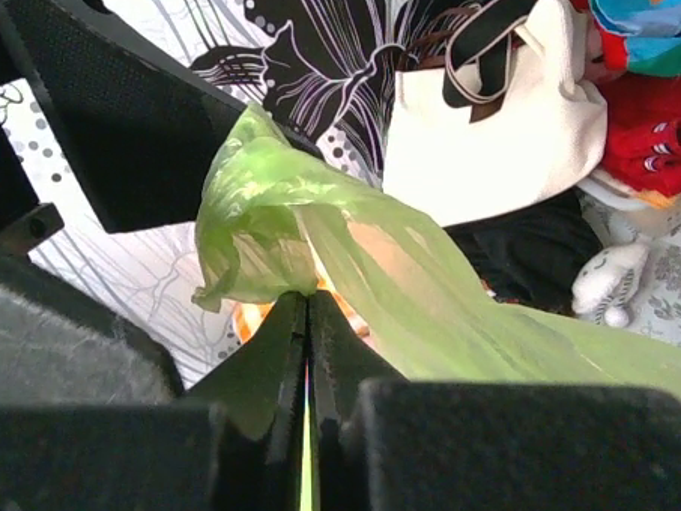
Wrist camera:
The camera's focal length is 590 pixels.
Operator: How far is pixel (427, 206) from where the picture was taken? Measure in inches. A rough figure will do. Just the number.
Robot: 29
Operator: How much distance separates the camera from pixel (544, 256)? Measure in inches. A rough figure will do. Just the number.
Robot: 26
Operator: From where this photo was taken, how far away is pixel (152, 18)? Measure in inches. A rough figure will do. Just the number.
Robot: 24
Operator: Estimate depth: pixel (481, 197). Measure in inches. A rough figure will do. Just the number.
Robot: 27
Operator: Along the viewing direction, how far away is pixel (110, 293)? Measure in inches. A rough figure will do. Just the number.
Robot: 29
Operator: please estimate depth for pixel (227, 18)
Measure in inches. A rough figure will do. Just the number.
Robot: 25
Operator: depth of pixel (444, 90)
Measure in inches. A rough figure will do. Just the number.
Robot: 27
